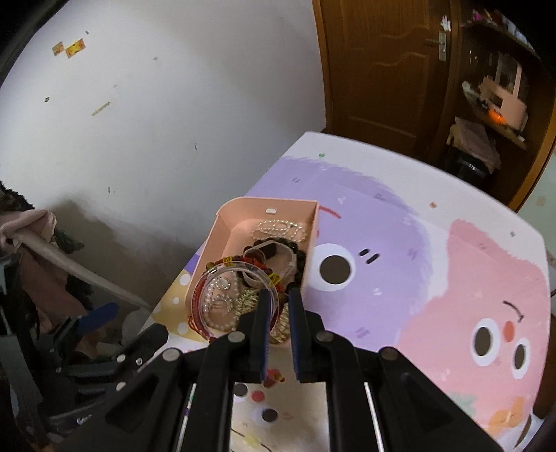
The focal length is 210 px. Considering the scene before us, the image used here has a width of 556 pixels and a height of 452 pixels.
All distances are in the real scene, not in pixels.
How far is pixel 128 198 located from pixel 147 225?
143mm

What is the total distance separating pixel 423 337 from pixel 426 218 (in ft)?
0.60

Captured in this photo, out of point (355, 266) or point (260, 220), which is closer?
point (355, 266)

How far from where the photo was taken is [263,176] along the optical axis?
14.97 inches

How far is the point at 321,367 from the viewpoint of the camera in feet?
0.22

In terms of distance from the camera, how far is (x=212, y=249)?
26.8 cm

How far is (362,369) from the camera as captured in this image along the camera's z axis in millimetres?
63

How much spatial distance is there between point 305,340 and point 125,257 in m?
0.84

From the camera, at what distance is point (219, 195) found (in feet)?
3.17

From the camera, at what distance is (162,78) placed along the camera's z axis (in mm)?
470

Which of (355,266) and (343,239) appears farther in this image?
(343,239)

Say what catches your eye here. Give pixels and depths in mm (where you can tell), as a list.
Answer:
- cartoon-printed pastel tablecloth (434, 264): 234 mm
- red braided cord bracelet (196, 299)

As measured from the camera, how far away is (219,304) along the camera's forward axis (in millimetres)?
254

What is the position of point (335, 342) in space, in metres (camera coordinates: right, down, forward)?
(0.022, 0.040, 0.073)

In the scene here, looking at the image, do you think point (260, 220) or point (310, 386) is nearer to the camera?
point (310, 386)

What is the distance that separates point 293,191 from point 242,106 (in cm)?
71.9

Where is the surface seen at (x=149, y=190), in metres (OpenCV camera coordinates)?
(-0.467, -0.180, 0.654)

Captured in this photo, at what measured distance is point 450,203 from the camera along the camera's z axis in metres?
0.28
